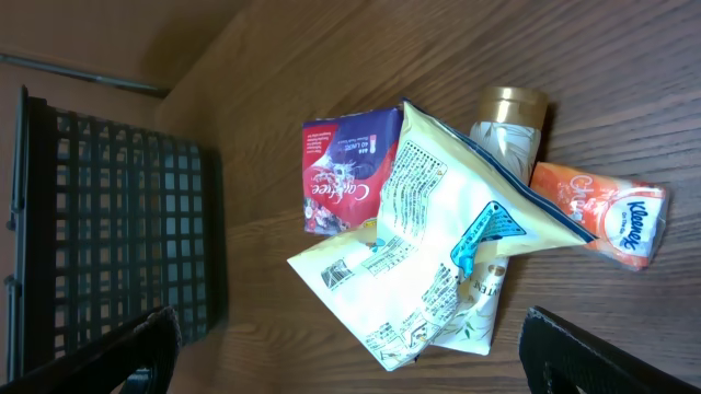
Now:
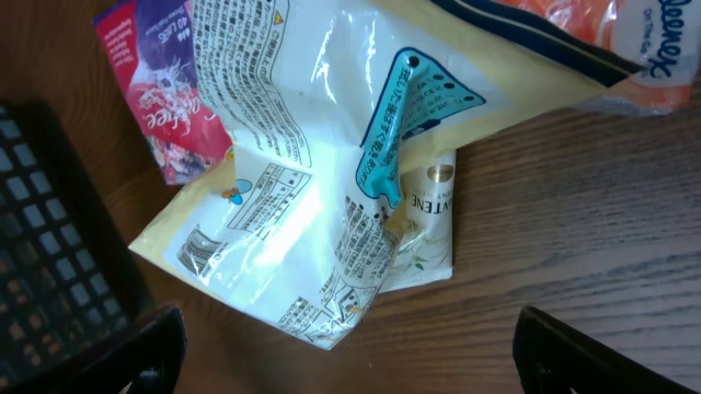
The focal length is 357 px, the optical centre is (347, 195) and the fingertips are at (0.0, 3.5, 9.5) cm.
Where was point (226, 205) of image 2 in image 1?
[366, 250]
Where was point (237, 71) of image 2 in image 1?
[412, 187]
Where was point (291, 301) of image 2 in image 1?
[381, 323]
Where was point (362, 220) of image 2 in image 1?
[447, 278]
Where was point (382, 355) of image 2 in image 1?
out of view
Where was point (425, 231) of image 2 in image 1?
[478, 305]
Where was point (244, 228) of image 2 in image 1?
[368, 268]
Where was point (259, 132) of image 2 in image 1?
[399, 217]
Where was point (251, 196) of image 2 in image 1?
[382, 250]
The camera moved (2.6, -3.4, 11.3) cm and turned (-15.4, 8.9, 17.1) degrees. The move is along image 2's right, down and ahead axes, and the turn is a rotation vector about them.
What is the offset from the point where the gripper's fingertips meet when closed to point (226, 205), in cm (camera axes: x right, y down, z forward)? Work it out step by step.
Match in image 1: (366, 250)
Lens distortion: small
With the camera's turn undone = (366, 250) rotated by (15.4, -8.9, -17.1) degrees = (312, 155)
Parallax in x = 312 - 226 = 86 px
Pixels from centre = 312 - 347 = -35 px
Depth = (focal length * move right - pixels from centre * move ahead) / parallax = (357 * 2.6 - (-35) * 11.3) / 86 = (928.2 - (-395.5)) / 86 = 1323.7 / 86 = 15.4 cm
Right of the camera = (x - centre x) * depth / focal length = (226 - 347) * 15.4 / 357 = -5.2 cm
Down from the camera = (y - centre y) * depth / focal length = (205 - 195) * 15.4 / 357 = 0.4 cm
Offset = (right, down, depth) - fingertips = (-5.2, 0.4, 15.4) - (0.0, 3.5, 9.5) = (-5.2, -3.1, 5.9) cm
Between the fingers? no
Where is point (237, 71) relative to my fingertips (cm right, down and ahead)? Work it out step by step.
Match in image 1: (412, 187)
Lens distortion: small
With the camera's turn undone = (412, 187) rotated by (15.4, -8.9, -17.1) degrees = (338, 79)
Parallax in x = 338 - 237 = 101 px
Pixels from centre = 338 - 347 = -9 px
Depth = (focal length * move right - pixels from centre * move ahead) / parallax = (357 * 2.6 - (-9) * 11.3) / 101 = (928.2 - (-101.7)) / 101 = 1029.9 / 101 = 10.2 cm
Right of the camera = (x - centre x) * depth / focal length = (237 - 347) * 10.2 / 357 = -3.1 cm
Down from the camera = (y - centre y) * depth / focal length = (71 - 195) * 10.2 / 357 = -3.5 cm
Offset = (right, down, depth) - fingertips = (-3.1, -3.5, 10.2) - (0.0, 3.5, 9.5) = (-3.1, -7.0, 0.7) cm
Between the fingers? no
